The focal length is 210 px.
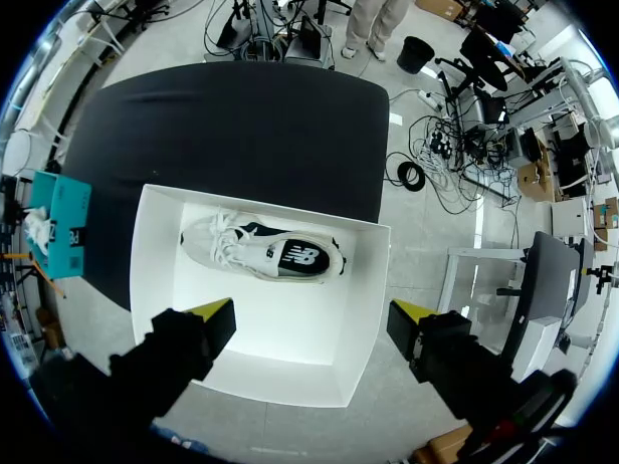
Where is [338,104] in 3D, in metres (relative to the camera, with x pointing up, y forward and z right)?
(0.290, 0.419, 0.066)

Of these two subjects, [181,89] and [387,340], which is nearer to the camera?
[181,89]

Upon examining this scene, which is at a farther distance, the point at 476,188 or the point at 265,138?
the point at 476,188

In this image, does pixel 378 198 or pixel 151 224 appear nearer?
pixel 151 224

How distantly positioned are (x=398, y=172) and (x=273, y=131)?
3.409ft

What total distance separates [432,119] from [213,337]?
1.78 meters

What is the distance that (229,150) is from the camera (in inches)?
15.78

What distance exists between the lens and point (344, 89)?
42.2 centimetres

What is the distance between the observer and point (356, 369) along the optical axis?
0.28m

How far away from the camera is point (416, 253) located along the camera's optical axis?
3.955 feet

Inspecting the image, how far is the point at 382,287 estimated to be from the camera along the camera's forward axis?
0.887ft

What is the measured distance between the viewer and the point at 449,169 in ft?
4.03

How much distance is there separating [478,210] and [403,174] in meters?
0.75

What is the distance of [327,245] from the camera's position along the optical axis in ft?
1.04

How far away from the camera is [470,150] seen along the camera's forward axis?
114.2 centimetres

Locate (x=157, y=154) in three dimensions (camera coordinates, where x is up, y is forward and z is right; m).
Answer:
(0.187, 0.390, -0.369)

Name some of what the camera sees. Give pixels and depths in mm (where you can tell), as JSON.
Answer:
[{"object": "teal shoebox", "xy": [68, 218]}, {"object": "white box", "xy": [283, 364], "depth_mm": 373}]

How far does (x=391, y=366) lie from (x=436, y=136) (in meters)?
1.61
